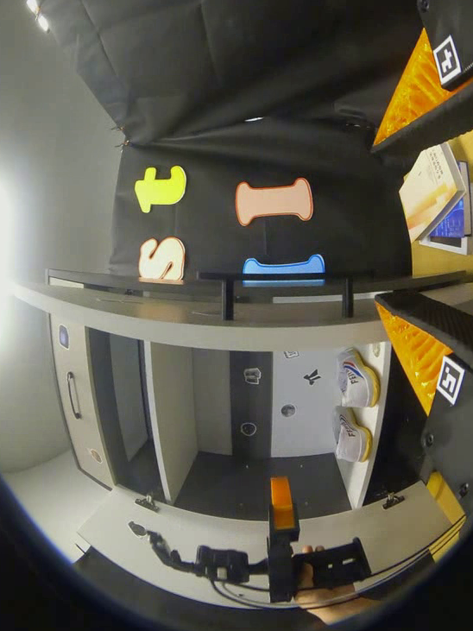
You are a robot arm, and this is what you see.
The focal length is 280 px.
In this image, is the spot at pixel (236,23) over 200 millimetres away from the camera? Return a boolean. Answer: True
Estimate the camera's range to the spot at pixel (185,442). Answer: 670 millimetres
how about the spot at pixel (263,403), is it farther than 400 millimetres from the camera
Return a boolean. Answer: True
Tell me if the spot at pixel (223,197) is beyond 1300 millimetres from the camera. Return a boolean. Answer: False
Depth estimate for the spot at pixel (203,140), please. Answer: 926 millimetres
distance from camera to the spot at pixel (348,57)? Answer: 463 millimetres
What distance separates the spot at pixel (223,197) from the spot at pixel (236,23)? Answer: 622 millimetres
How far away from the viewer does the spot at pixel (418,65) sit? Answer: 49 millimetres
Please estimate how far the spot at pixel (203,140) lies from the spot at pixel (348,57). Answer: 701 millimetres
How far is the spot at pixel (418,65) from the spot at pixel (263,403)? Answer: 760 millimetres
